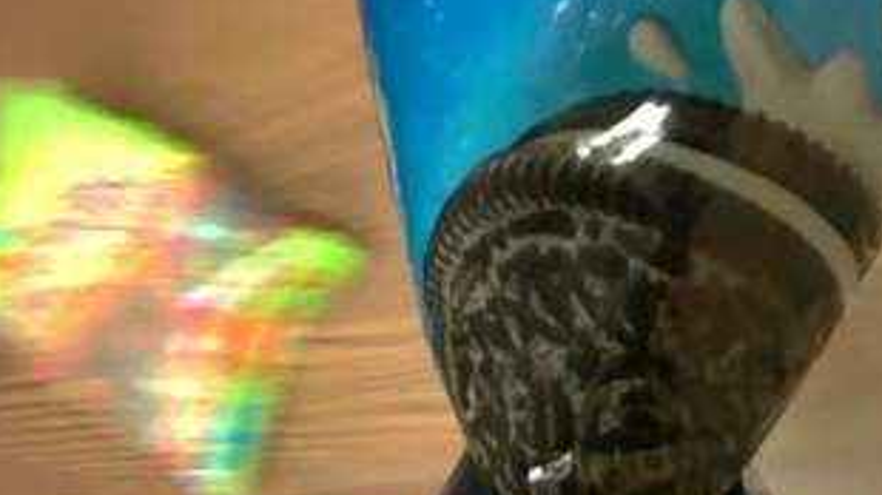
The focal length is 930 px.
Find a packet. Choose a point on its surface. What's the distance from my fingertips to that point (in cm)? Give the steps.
Where the fingertips would meet: pixel (570, 468), depth ≈ 9.5 cm
Packet: pixel (120, 265), depth ≈ 40.8 cm
Ahead = object depth - fingertip depth = 40.8 - 9.5 = 31.3 cm
Right of the fingertips ≈ -20.0 cm
Down from the fingertips ≈ 2.6 cm
Distance = √(ahead² + right² + down²) = √(31.3² + (-20.0)² + 2.6²) = 37.2 cm
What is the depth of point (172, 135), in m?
0.435
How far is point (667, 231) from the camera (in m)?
0.066
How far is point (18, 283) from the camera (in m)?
0.424
